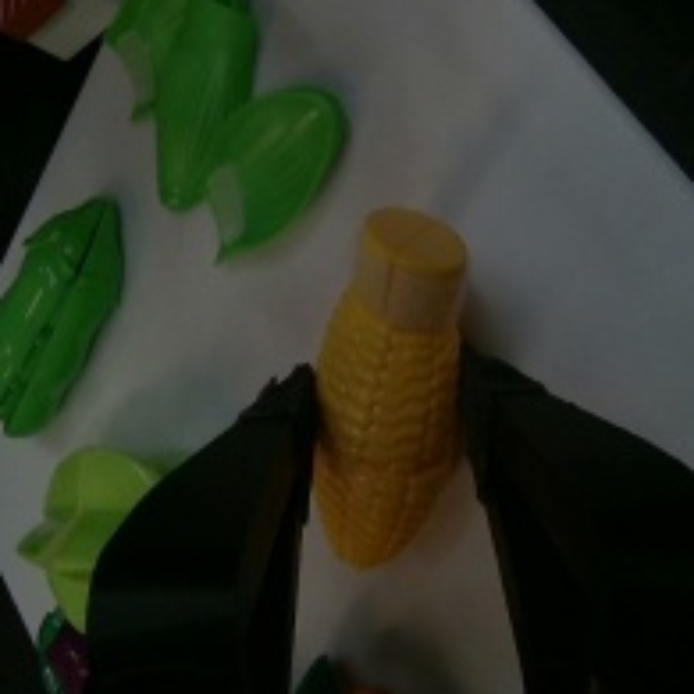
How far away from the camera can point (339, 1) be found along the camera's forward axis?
17.1 cm

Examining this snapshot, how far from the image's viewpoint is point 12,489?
0.25 meters

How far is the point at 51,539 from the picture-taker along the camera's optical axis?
180 millimetres

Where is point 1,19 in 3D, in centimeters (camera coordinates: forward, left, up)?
(18.6, 11.6, 8.2)

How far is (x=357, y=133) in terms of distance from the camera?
170mm

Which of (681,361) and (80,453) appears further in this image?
(80,453)

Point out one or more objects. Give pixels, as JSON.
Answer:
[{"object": "yellow corn cob", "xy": [393, 382]}]

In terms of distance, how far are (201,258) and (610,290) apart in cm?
13.2

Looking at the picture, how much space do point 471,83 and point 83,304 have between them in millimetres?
142

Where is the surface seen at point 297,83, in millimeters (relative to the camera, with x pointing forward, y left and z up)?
(178, 16, 64)

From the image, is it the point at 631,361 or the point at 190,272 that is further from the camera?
the point at 190,272

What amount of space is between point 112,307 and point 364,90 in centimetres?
11.2

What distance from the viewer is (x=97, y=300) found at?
20.1cm

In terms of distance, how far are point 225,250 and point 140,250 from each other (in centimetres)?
4.6

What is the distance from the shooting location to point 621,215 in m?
0.14

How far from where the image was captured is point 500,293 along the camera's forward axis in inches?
6.05

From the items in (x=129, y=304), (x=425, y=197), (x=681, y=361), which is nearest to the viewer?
(x=681, y=361)

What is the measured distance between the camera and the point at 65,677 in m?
0.20
